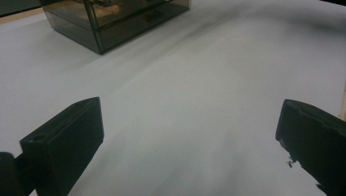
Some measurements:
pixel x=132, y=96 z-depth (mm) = 195
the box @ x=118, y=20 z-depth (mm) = 247
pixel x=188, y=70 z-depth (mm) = 230
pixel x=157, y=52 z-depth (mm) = 258
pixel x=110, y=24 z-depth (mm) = 239
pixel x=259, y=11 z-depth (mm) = 386
